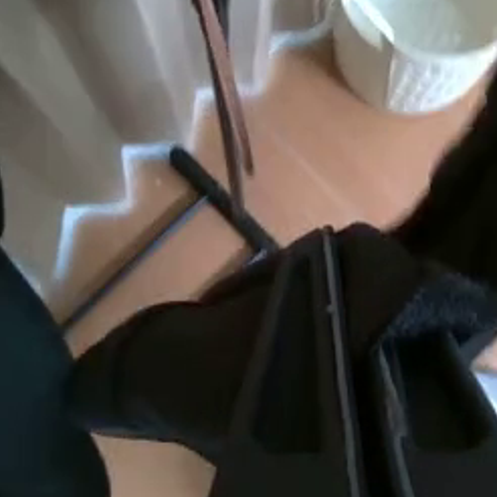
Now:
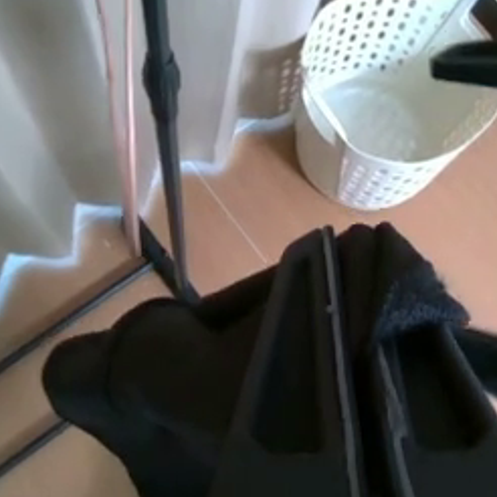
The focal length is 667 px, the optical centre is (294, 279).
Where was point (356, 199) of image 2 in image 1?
[406, 104]
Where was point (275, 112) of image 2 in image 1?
[311, 22]
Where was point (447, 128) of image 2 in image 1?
[493, 16]
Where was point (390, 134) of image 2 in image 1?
[436, 29]
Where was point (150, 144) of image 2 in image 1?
[191, 72]
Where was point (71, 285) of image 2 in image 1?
[130, 229]
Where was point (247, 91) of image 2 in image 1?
[280, 3]
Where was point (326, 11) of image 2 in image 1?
out of view
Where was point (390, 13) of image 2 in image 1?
out of view
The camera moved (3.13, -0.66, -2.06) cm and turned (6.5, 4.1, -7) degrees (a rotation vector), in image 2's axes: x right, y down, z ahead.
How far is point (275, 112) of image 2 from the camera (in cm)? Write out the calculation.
Same point in image 1: (311, 22)
Lens distortion: small
With the camera's turn undone = (311, 22) rotated by (-6.5, -4.1, 7) degrees = (289, 107)
Disparity in x = 289 - 275 = 14 px
Pixels from centre = 289 - 294 = -5 px
Depth = (focal length * move right - pixels from centre * move ahead) / disparity = (667 * 3.13 - (-5) * (-2.06)) / 14 = (2087.71 - 10.3) / 14 = 2077.41 / 14 = 148.4 cm
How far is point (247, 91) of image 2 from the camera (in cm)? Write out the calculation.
Same point in image 1: (280, 3)
Lens distortion: small
With the camera's turn undone = (280, 3) rotated by (-6.5, -4.1, 7) degrees = (262, 85)
Disparity in x = 262 - 247 = 15 px
Pixels from centre = 262 - 294 = -32 px
Depth = (focal length * move right - pixels from centre * move ahead) / disparity = (667 * 3.13 - (-32) * (-2.06)) / 15 = (2087.71 - 65.92) / 15 = 2021.79 / 15 = 134.8 cm
